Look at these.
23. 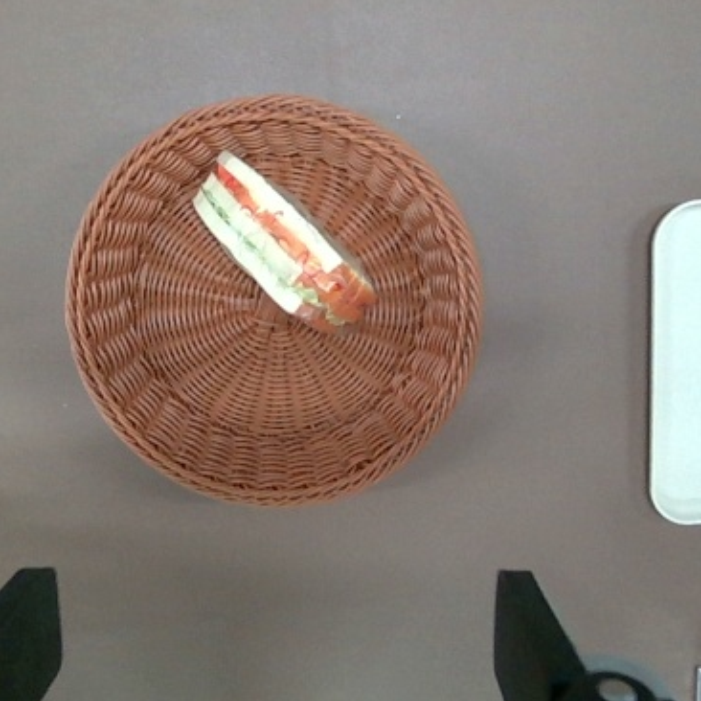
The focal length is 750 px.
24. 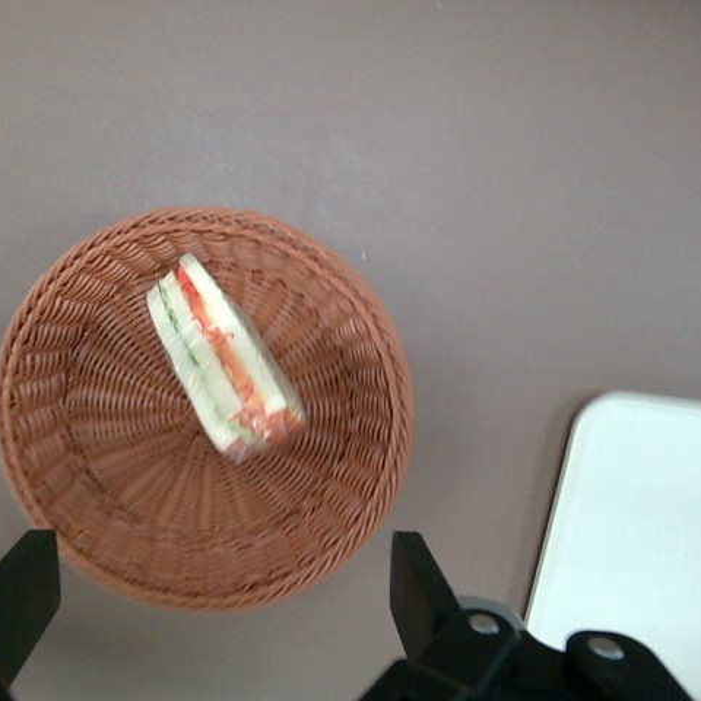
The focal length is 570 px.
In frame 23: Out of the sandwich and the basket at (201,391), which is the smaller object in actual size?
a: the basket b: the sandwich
b
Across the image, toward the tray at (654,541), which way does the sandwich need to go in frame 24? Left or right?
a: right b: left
a
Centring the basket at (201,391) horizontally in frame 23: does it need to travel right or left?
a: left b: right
b
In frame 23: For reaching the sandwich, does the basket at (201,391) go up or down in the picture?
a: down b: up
b
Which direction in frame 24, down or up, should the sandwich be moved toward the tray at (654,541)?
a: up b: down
b
